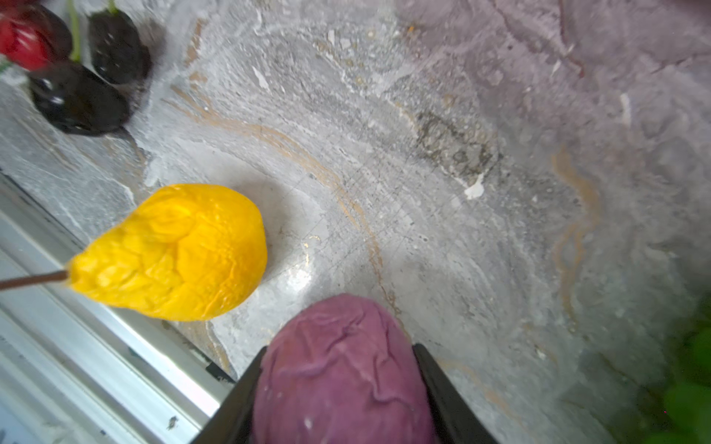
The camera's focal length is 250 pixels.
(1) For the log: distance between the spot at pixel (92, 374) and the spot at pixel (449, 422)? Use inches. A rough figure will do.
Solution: 7
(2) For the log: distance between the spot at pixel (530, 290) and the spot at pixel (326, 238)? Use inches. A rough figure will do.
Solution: 4
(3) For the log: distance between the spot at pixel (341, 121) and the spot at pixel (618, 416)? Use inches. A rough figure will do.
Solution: 7
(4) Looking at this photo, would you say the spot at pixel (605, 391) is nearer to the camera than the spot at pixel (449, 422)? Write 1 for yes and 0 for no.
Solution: 0
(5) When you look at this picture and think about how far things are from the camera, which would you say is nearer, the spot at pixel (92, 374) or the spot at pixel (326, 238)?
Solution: spot at pixel (326, 238)
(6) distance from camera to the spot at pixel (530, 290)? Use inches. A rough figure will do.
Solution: 4
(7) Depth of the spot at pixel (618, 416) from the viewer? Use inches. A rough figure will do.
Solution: 4
